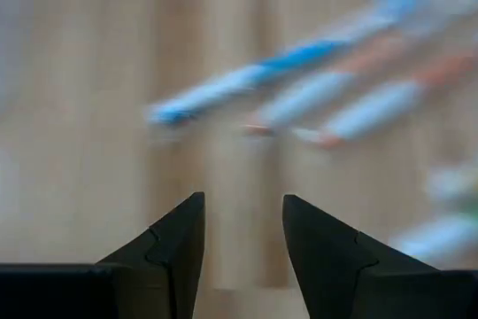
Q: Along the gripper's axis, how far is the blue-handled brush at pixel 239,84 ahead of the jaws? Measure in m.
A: 0.086 meters
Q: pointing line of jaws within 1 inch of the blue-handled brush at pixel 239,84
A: nope
